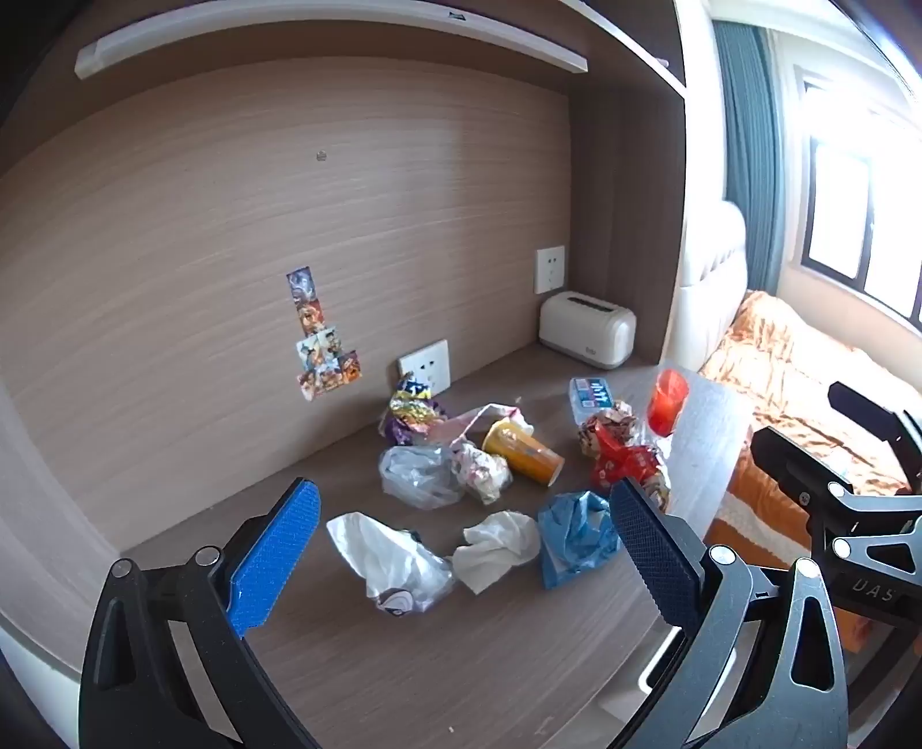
Please estimate the real-world length of the yellow cup at pixel 507,441, taking its longest visible dimension. Reply in plain English. Looks like 9.2 cm.
Estimate the camera's range to the white tissue at pixel 504,542. Reply in plain English. The camera is 29.6 cm from the white tissue at pixel 504,542.
For my lab report, what is the width of the white plastic bag at pixel 418,474? Reply in plain English. That'd be about 7.8 cm.
Set the gripper width for the yellow cup at pixel 507,441: how wide is it? Reply in plain English. About 4.2 cm, judging by the image.
Distance of the white plastic bag at pixel 418,474 from the lens? Reply in plain English. Looks like 36.4 cm.
Taking depth into account, what's the distance between the white plastic bag at pixel 418,474 and the white tissue at pixel 504,542? Reply in plain English. Around 11.8 cm.
